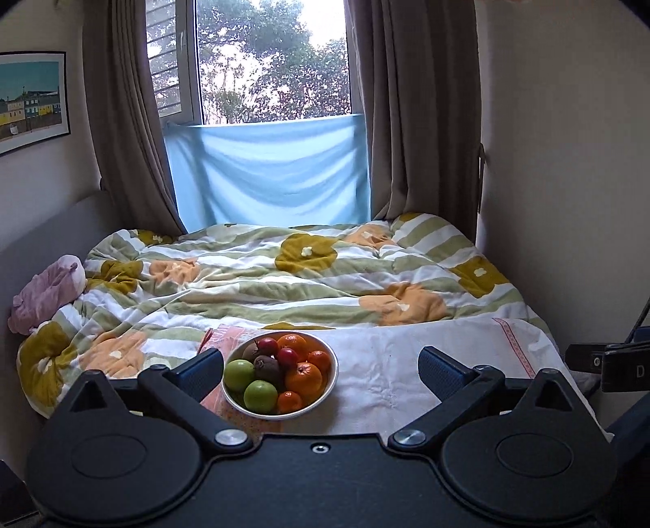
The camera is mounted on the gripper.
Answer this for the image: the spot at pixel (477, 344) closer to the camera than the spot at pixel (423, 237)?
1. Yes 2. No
1.
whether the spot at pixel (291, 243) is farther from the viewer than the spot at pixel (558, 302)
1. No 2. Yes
2.
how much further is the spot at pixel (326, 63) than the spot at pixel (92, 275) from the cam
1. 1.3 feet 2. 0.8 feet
2.
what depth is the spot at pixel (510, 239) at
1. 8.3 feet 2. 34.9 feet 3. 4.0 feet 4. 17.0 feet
3.
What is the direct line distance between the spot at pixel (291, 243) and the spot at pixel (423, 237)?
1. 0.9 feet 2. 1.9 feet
2.
